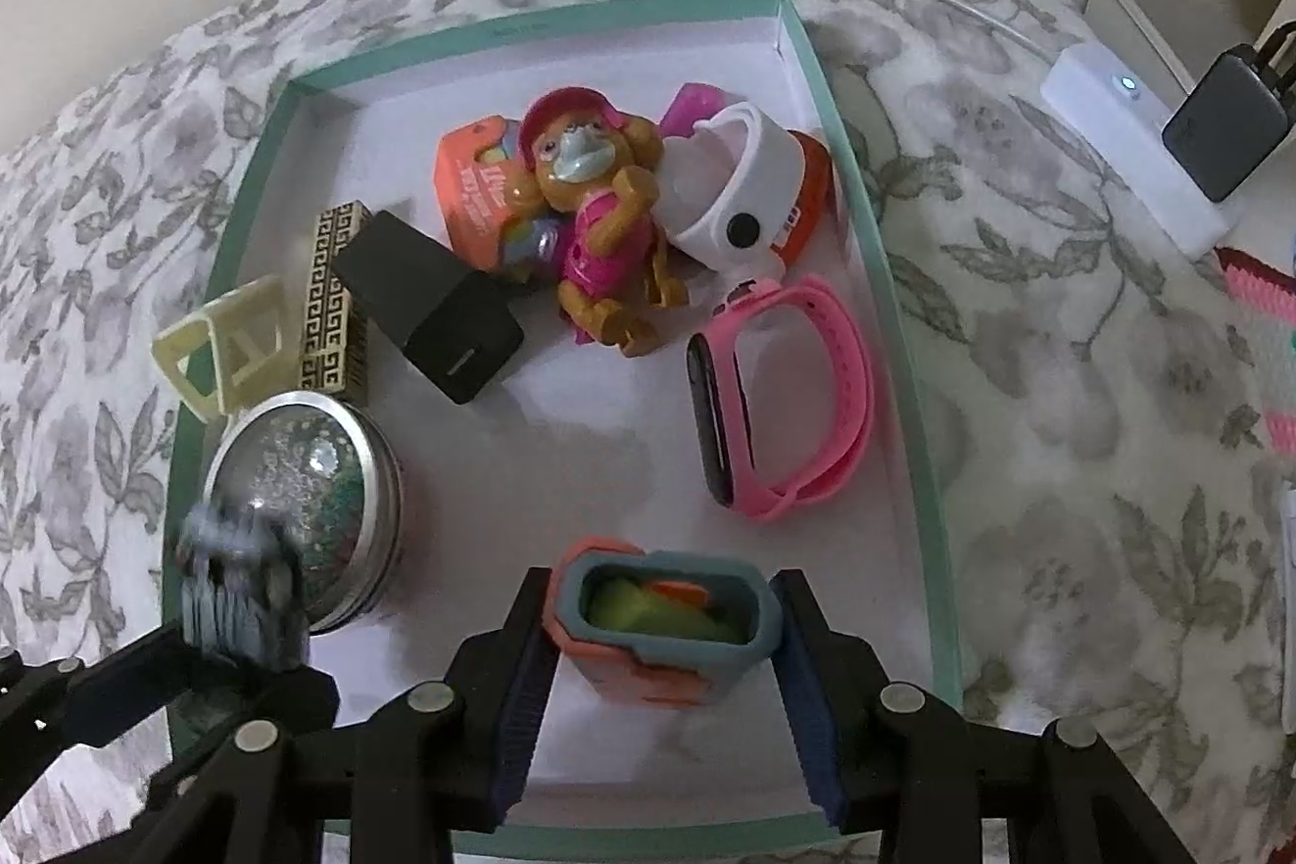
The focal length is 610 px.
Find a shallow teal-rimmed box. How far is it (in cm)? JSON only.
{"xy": [708, 7], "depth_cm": 20.9}
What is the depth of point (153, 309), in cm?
21.2
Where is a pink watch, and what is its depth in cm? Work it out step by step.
Position in the image: (823, 476)
Edge pixels: (765, 280), (802, 505)
Size in pixels = sqrt((802 - 765)^2 + (505 - 280)^2) = 228 px
Actual size: about 6.0 cm
Depth = focal length * actual size / size in pixels = 610 * 6.0 / 228 = 16.1 cm
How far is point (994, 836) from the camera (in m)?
0.13
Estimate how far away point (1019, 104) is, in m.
0.22
